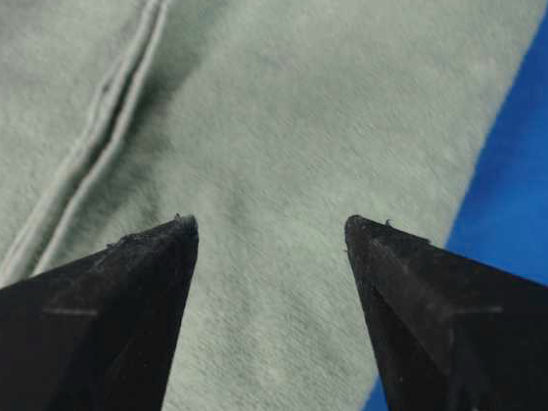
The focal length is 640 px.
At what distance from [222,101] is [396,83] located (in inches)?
3.30

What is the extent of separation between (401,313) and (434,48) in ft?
0.73

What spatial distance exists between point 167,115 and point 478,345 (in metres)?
0.25

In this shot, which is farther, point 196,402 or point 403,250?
point 196,402

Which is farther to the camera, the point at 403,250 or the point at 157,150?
the point at 157,150

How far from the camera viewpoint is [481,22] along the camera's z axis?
1.047 feet

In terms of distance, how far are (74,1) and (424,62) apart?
0.630ft

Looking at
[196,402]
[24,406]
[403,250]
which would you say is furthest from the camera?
[196,402]

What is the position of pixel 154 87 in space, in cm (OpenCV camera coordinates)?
(-6.0, -5.9, 31.7)

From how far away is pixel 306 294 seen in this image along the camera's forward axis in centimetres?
29.6

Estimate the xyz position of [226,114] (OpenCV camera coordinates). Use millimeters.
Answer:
(-23, -45, 311)

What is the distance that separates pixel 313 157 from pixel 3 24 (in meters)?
0.19

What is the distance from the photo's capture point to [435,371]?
119mm

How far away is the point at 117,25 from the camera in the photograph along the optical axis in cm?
34.1

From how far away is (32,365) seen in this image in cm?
7.7

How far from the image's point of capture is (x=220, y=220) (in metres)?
0.31

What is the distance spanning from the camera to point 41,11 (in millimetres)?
348

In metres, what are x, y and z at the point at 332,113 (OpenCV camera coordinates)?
(0.028, -0.044, 0.302)

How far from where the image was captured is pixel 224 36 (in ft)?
1.04

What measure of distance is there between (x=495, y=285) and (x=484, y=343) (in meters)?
0.02

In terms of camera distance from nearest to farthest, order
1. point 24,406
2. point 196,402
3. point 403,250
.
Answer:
point 24,406 → point 403,250 → point 196,402

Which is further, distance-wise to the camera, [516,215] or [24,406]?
[516,215]

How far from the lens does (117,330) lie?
0.296 feet
